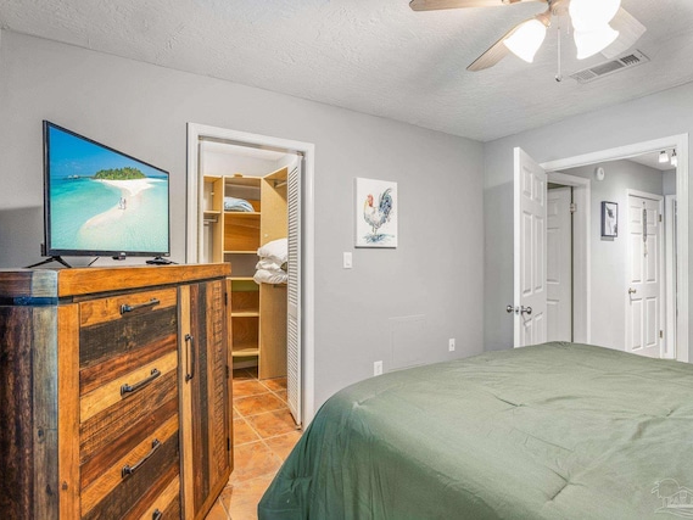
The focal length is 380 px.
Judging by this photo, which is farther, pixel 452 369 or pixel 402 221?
pixel 402 221

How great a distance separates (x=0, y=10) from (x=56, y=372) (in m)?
1.85

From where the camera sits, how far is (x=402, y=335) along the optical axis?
3.30 metres

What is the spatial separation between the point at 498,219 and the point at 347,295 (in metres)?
1.83

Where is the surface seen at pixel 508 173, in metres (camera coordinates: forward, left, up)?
(3.73, -1.57, 0.84)

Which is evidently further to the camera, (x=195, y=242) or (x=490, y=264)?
(x=490, y=264)

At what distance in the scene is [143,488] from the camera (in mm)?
1263

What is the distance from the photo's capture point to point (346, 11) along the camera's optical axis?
5.83ft

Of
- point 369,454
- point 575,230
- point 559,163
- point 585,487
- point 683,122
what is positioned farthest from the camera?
point 575,230

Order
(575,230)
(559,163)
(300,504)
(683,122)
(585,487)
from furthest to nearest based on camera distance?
(575,230)
(559,163)
(683,122)
(300,504)
(585,487)

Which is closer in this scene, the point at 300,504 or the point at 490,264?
the point at 300,504

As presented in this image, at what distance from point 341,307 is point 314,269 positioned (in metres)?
0.38

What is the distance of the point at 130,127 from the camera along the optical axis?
6.98 feet

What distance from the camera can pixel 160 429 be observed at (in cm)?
137

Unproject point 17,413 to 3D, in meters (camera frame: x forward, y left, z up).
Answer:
(0.89, 0.81, -0.38)

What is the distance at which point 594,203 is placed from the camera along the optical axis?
4.09m

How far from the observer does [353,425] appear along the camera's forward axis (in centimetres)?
125

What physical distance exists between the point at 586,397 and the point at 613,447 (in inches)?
14.5

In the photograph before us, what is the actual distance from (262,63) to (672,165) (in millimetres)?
4747

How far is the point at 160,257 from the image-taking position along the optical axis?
6.29 feet

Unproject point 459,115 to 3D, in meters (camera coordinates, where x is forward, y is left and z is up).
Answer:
(3.15, -0.93, 1.20)

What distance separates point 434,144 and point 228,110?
1.92 m

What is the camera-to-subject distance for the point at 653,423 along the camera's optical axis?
1117 millimetres
